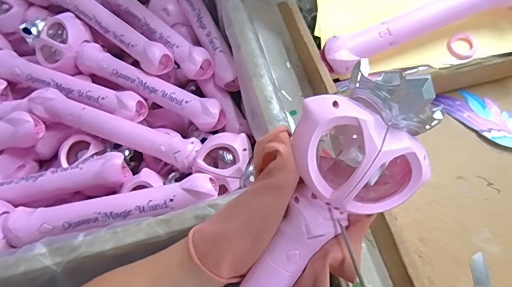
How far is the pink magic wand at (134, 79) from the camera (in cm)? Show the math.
Edge pixels: (20, 25), (221, 108)
Real size ≈ 34.2 cm
Size in pixels = √((221 - 20)² + (108 - 25)²) = 217 px
Focal length ≈ 370 px
Depth = focal length × real size / size in pixels = 370 × 34.2 / 217 = 58.3 cm
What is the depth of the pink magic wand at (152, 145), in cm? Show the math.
Edge pixels: (39, 90), (245, 169)
Real size ≈ 30.9 cm
Size in pixels = √((245 - 39)² + (169 - 90)²) = 221 px
Depth = focal length × real size / size in pixels = 370 × 30.9 / 221 = 51.7 cm
